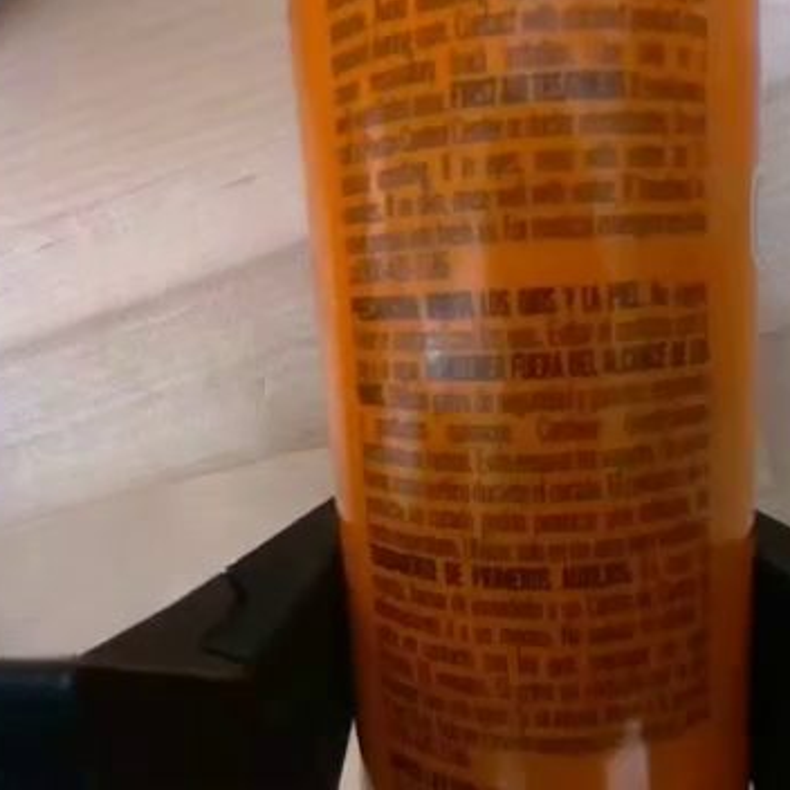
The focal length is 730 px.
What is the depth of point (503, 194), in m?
0.061
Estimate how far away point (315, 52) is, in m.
0.069
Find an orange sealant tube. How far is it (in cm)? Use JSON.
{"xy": [528, 108], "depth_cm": 6.0}
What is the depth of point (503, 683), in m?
0.065
